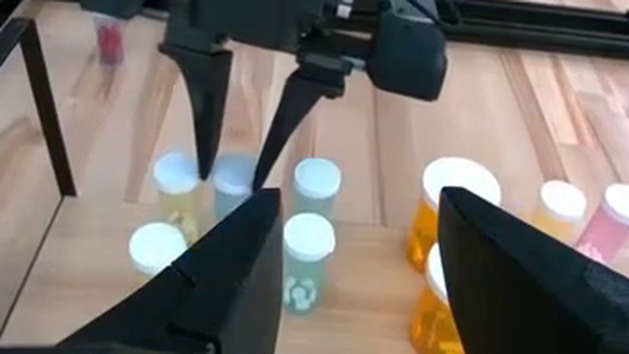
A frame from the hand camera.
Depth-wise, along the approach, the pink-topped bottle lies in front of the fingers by 21.2 cm.
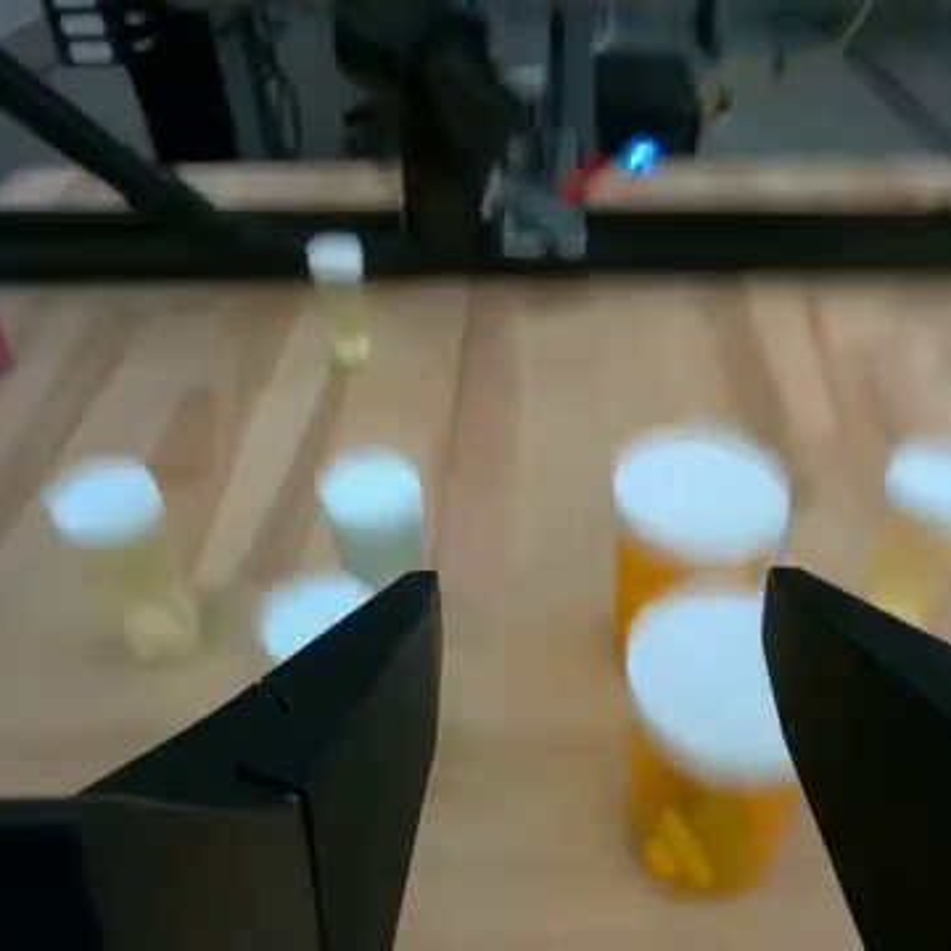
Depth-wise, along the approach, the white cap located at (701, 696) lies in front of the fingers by 4.7 cm.
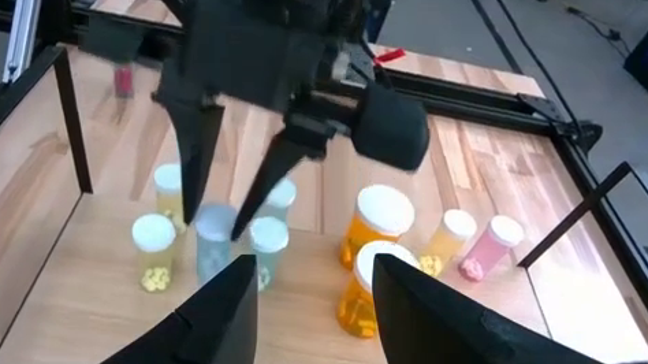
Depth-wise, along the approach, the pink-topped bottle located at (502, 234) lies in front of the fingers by 21.9 cm.
